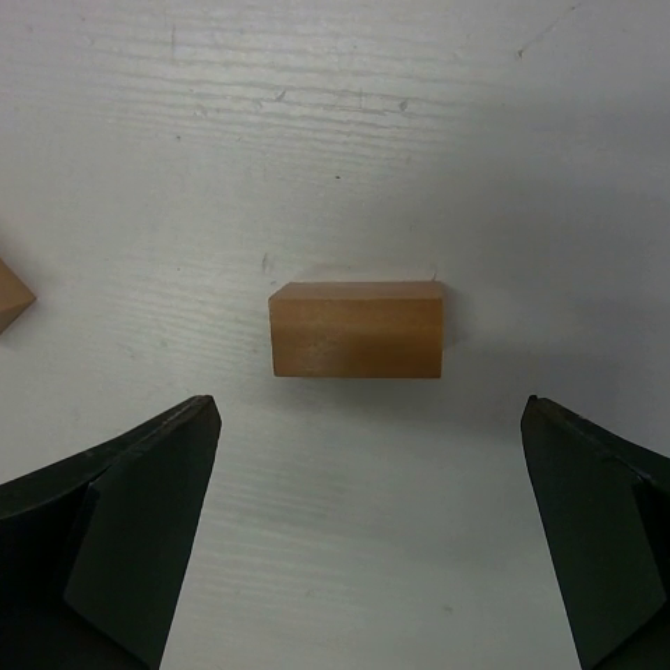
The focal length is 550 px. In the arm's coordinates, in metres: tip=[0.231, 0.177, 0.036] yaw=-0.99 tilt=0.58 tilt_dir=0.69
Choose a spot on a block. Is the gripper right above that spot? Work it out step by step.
Block: pixel (335, 328)
Spot straight below the gripper: (370, 391)
Gap right in the picture ≈ -0.009 m
Gap up in the picture ≈ 0.019 m
Picture right, in the arm's axes = (cos(yaw), sin(yaw)) = (cos(-0.99), sin(-0.99)) = (0.549, -0.836)
Picture up, in the arm's axes = (-sin(yaw), cos(yaw)) = (0.836, 0.549)
Move = gap right * picture right + gap up * picture up = -0.009 * (0.549, -0.836) + 0.019 * (0.836, 0.549) = (0.011, 0.018) m
Goal = tip + move = (0.231, 0.177) + (0.011, 0.018) = (0.242, 0.195) m
Length of the move = sqrt(0.011^2 + 0.018^2) = 0.021 m
Lined up (within 0.02 m)? 0.021 >= 0.02, so no
